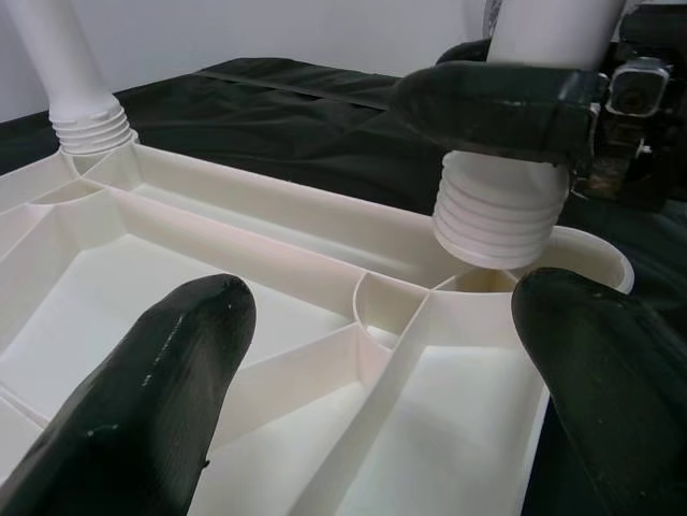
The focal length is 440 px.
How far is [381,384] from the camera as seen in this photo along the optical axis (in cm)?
16.4

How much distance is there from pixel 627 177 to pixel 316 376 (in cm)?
12.8

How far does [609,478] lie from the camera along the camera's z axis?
7.0cm

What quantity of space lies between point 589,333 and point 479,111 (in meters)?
0.067

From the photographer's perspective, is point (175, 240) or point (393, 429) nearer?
point (393, 429)

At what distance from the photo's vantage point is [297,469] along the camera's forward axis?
150 millimetres

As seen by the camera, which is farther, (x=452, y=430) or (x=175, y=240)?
(x=175, y=240)

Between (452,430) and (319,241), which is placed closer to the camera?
(452,430)

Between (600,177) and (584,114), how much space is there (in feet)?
0.069

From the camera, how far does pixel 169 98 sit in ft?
1.712

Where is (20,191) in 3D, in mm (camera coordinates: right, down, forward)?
(-219, -43, 281)

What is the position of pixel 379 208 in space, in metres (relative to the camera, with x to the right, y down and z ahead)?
(0.015, -0.024, 0.219)

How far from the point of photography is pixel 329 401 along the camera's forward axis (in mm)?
172

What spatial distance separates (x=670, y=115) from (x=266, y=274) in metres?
0.177

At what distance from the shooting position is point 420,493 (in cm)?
14.4

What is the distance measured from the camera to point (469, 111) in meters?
0.116

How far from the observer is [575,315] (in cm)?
7.6
